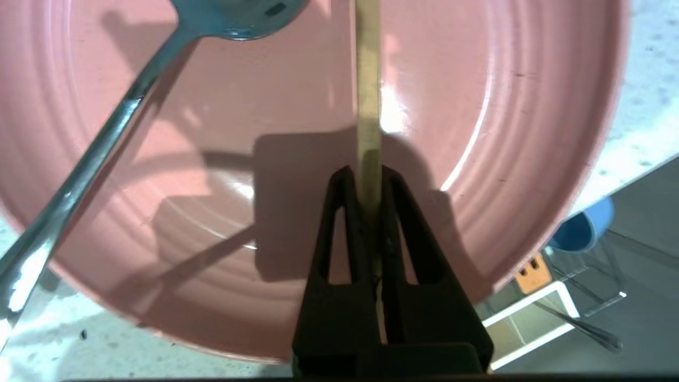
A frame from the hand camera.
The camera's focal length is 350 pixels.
sensor-to-pixel [521, 135] distance: 13.1 cm.
range to pixel [188, 90]: 13.4 cm.
camera range to pixel [422, 166]: 14.2 cm.
depth to pixel [17, 134]: 11.5 cm.
Euclidean pixel [521, 135]–pixel [422, 166]: 3.8 cm.
